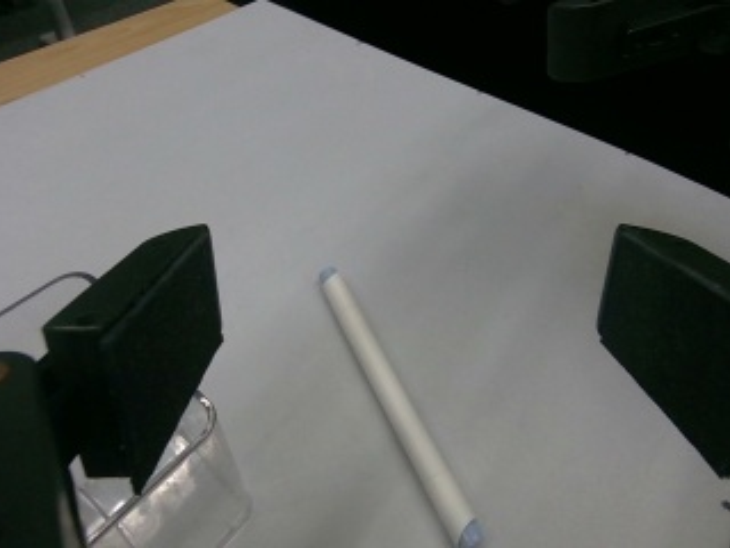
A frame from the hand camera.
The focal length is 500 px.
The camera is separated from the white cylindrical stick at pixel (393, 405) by 8.6 inches.
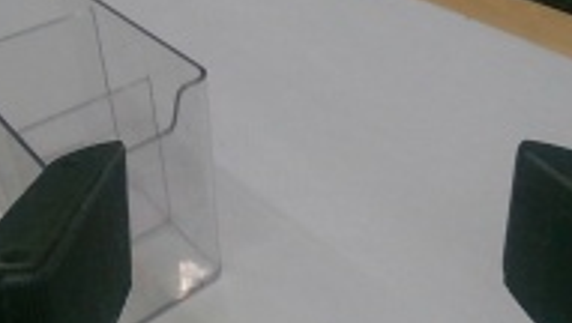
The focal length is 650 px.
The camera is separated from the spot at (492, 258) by 11.7 inches.
